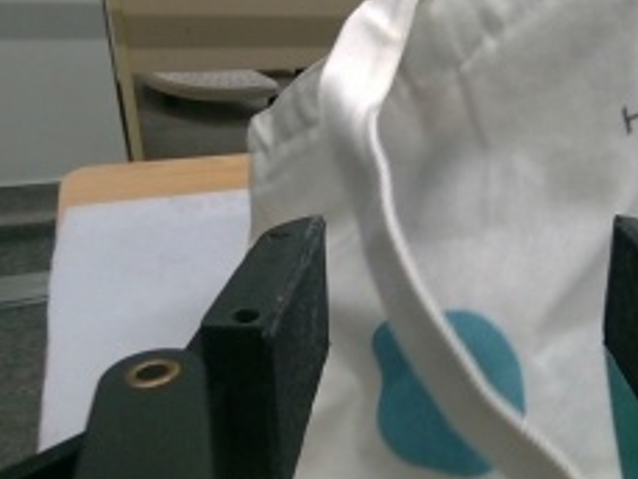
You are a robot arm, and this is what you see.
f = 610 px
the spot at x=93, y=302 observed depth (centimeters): 37.7
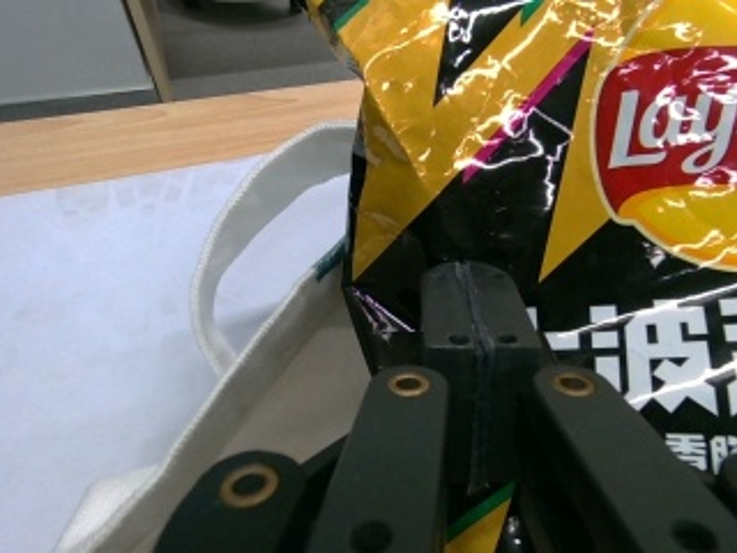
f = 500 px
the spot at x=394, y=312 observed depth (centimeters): 11.0
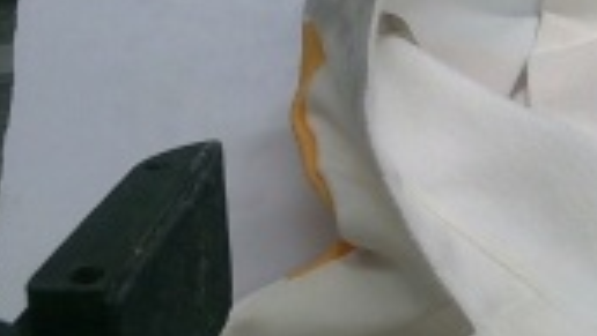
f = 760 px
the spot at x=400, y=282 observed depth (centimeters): 19.3
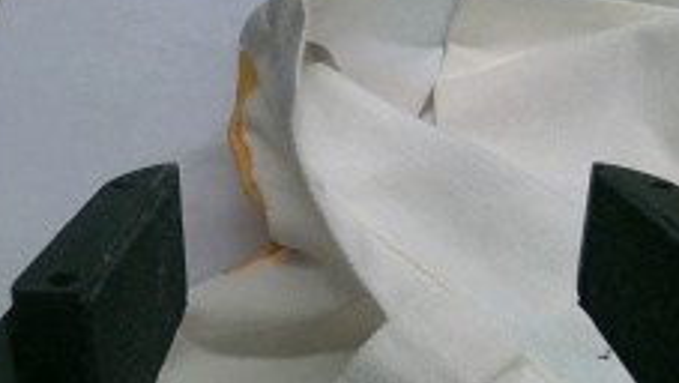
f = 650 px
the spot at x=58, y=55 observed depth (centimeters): 30.6
